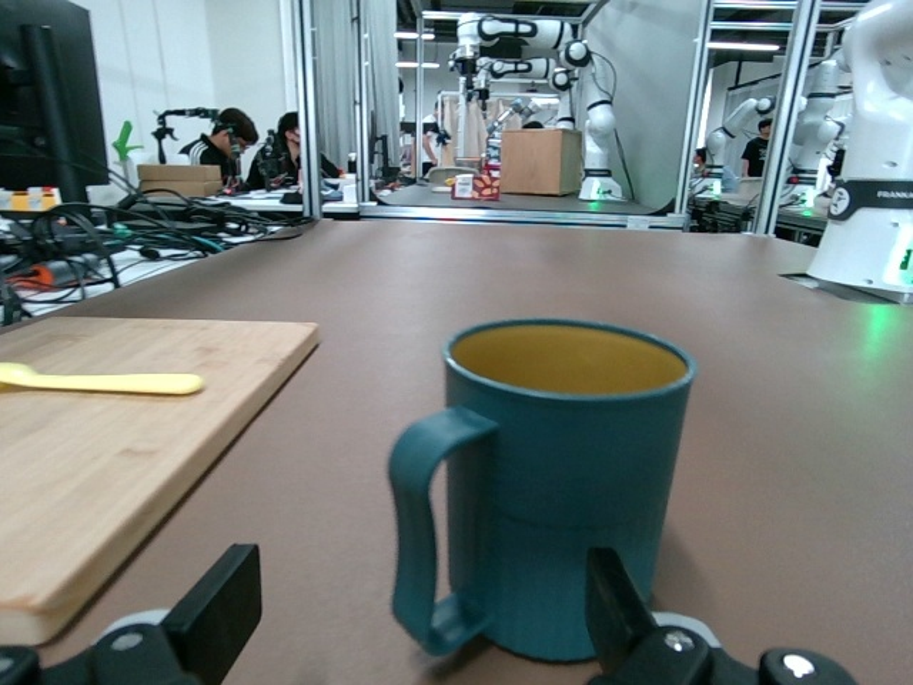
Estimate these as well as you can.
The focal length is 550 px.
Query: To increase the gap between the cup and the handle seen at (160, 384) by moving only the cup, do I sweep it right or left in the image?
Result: Right
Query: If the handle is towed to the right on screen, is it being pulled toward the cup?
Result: Yes
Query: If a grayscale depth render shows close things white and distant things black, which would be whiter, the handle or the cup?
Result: The cup
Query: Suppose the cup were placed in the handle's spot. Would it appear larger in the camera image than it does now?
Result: No
